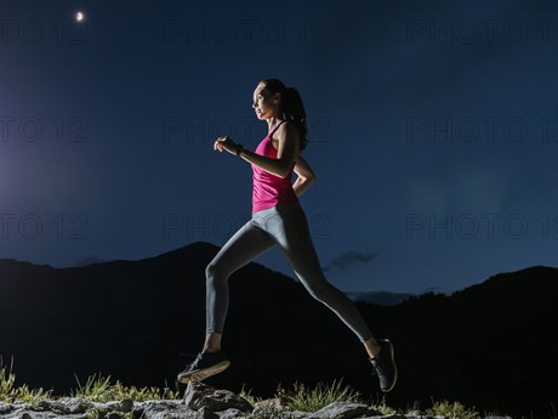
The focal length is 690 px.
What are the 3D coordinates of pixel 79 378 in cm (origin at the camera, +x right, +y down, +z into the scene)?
(-207, 175, 718)

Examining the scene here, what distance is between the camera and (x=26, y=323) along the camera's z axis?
39877 mm

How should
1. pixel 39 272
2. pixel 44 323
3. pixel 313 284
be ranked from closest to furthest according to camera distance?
1. pixel 313 284
2. pixel 44 323
3. pixel 39 272

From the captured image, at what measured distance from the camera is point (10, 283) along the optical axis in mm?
46756

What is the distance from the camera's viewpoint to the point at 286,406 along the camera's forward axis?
6.38m

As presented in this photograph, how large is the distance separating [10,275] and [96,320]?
1014cm

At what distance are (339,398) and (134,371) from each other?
3017cm

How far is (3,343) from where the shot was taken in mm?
37462

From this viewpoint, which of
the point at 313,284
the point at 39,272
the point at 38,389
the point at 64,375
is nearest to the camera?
the point at 313,284

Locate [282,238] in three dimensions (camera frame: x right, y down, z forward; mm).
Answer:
(27, 254, 6011)

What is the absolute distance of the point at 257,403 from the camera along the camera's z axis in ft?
21.4

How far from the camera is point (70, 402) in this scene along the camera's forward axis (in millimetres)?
6451

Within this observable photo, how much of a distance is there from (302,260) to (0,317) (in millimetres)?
35769

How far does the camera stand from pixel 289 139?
20.3 ft

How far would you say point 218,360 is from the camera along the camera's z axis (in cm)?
614

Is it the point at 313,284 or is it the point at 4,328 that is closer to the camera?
the point at 313,284

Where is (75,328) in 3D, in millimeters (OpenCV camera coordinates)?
(-11818, 6908, 40218)

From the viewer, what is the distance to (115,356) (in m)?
36.8

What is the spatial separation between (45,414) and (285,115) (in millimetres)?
3413

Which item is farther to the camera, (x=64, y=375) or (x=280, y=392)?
(x=64, y=375)

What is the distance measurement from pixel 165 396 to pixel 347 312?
7.01ft

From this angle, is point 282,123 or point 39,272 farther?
point 39,272

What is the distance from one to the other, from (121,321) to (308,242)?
123 feet
